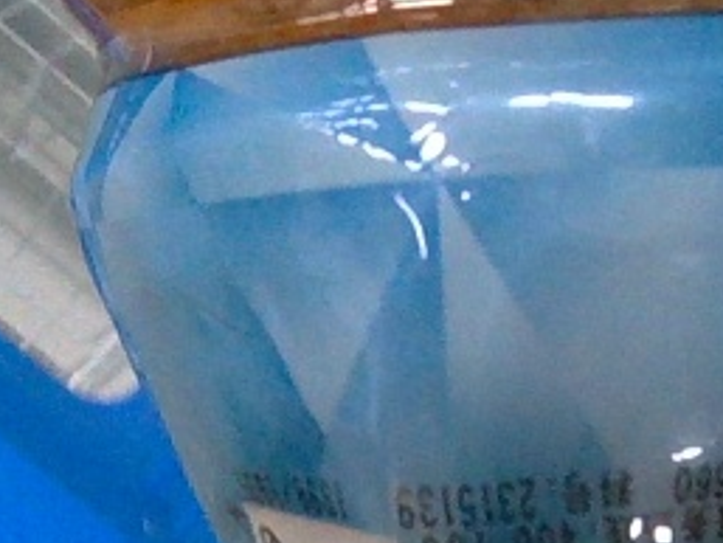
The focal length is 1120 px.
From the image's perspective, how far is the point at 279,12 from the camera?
6.6cm

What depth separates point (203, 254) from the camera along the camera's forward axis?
0.065m

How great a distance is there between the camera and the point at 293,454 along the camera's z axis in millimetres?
64

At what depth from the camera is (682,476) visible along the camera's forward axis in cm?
6.1

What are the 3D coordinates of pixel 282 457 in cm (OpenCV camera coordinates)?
(-0.4, 1.1, 6.5)

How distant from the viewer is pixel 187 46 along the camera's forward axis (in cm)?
6.8

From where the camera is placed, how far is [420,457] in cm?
6.1

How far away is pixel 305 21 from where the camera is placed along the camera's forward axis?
0.213 feet

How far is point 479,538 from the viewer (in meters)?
0.061

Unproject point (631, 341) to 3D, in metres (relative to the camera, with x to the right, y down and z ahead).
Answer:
(0.015, 0.004, 0.059)

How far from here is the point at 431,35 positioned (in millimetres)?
62
